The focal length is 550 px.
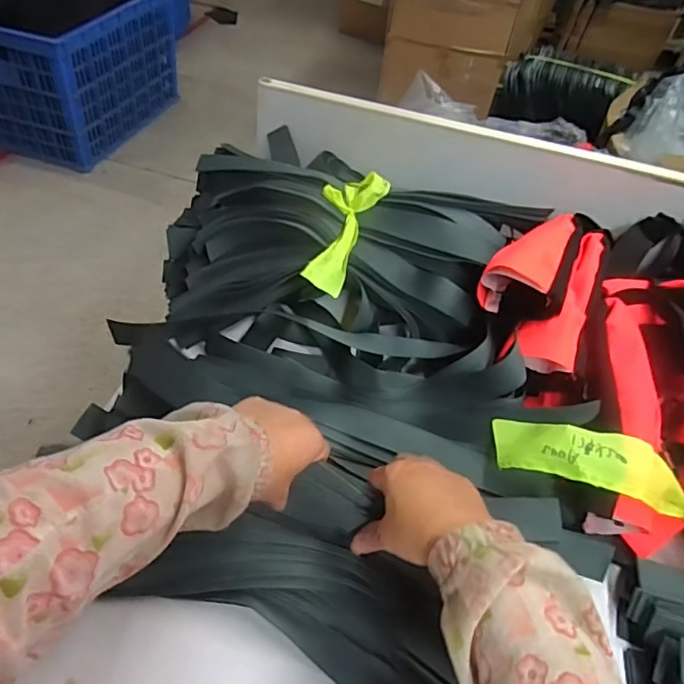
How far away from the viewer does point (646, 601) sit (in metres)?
0.474

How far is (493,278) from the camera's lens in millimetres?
594

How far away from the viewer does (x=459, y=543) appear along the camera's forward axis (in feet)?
1.120

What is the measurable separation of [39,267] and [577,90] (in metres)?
2.161

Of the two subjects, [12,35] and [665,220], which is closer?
[665,220]

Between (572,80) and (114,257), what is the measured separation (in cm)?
194.9

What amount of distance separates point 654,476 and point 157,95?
2475 millimetres

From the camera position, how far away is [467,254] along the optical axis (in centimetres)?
67.0

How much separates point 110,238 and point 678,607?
163.1 cm

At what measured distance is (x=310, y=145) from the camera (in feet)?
2.599

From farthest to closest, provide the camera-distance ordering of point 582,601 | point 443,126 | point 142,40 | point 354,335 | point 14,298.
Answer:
point 142,40, point 14,298, point 443,126, point 354,335, point 582,601

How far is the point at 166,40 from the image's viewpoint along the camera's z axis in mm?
2282

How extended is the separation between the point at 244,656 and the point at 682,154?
1.725 m

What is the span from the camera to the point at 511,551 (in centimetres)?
32.1

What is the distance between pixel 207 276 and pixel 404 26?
194.8 centimetres

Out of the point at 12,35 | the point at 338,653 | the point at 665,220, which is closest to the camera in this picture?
the point at 338,653

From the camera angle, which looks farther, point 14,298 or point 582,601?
point 14,298

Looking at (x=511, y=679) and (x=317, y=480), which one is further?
(x=317, y=480)

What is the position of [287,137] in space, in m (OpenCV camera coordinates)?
(-0.079, -0.293, 0.791)

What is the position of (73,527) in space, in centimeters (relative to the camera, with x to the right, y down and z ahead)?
(-14.1, 9.7, 27.8)

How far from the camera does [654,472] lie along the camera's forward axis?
1.624 feet

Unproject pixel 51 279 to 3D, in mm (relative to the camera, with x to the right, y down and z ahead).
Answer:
(-858, -183, 1590)

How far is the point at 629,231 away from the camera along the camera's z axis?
71.7 cm
